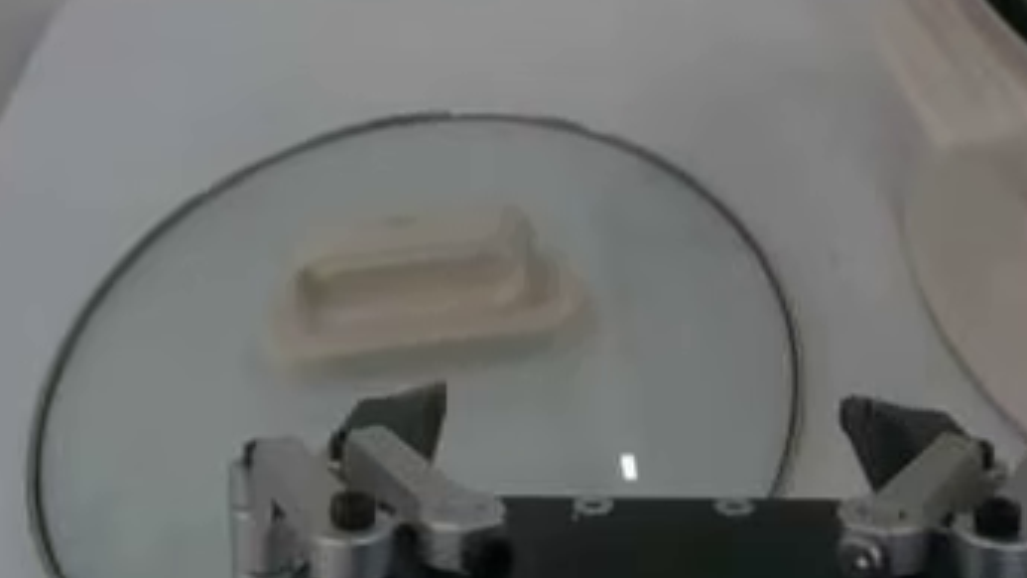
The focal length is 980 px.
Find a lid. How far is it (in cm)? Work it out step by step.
Position in the image: (573, 302)
Edge pixels: (37, 535), (744, 227)
Apparent span = √((744 − 37)² + (535 − 227)²) = 771 px
Actual span ≈ 28.1 cm
Depth = focal length × actual span / apparent span = 980 × 28.1 / 771 = 35.7 cm
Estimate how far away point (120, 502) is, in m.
0.324
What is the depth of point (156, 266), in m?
0.402
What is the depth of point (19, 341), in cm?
38.0
